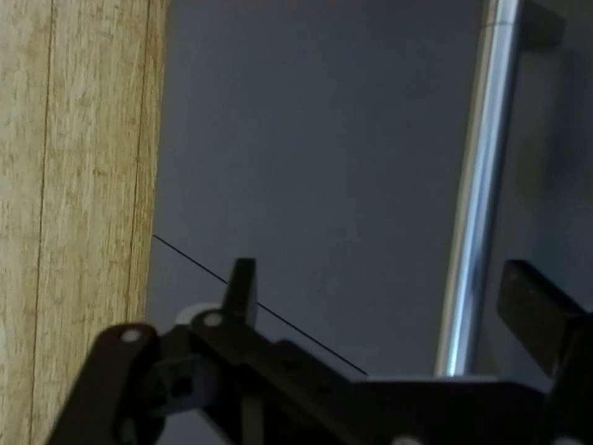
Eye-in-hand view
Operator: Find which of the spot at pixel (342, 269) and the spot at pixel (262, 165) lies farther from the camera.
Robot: the spot at pixel (262, 165)
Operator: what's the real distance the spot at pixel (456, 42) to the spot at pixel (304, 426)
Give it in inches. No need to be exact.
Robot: 8 inches
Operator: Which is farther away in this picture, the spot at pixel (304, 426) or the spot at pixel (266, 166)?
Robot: the spot at pixel (266, 166)
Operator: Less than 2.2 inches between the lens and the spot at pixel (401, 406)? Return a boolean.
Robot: false
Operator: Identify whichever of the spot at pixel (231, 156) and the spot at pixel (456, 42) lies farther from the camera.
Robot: the spot at pixel (231, 156)
